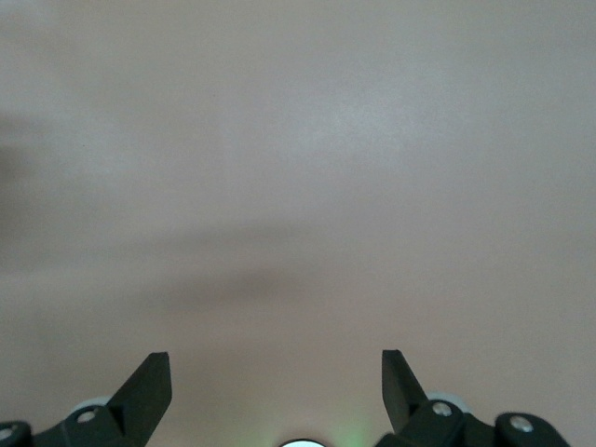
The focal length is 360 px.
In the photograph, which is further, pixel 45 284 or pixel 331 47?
pixel 45 284

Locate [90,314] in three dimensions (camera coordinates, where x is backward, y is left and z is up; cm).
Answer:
(-67.9, 39.8, -17.0)

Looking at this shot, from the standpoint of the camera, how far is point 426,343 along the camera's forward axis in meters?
0.682

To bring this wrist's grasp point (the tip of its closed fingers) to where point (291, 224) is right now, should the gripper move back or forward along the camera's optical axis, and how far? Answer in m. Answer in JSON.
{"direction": "forward", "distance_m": 0.483}

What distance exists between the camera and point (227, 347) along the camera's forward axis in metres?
0.687

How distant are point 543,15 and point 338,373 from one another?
2.349 ft

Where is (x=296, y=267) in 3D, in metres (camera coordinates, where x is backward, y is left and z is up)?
(-0.660, 0.007, -0.078)

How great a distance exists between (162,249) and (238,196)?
17.2 cm

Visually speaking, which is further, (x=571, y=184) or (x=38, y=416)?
(x=38, y=416)

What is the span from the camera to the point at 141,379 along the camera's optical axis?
0.425ft

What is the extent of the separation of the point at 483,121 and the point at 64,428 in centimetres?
67.8

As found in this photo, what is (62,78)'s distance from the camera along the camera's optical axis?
0.609 m

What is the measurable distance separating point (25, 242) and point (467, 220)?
80.7cm

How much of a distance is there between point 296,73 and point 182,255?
379 mm

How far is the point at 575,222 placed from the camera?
63.8cm

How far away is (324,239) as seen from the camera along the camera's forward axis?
0.651 metres

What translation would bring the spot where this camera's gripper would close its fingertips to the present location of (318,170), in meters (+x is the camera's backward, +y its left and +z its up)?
(-0.467, -0.043, 0.154)

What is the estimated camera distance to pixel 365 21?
0.588 metres

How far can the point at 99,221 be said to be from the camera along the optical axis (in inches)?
25.58

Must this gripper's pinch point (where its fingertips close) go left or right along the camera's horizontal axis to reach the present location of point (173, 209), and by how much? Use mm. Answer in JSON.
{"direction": "left", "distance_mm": 216}

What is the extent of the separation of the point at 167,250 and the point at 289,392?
0.362 meters

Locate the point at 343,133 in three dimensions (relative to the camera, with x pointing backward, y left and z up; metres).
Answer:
(-0.620, -0.074, 0.157)

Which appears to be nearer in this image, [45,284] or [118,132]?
[118,132]

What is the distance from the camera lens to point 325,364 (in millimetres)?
692

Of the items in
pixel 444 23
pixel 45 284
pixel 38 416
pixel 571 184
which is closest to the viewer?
pixel 444 23

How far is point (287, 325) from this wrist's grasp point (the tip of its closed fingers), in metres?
0.531

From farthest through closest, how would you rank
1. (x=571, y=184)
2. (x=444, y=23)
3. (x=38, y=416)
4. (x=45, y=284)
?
(x=38, y=416) → (x=45, y=284) → (x=571, y=184) → (x=444, y=23)
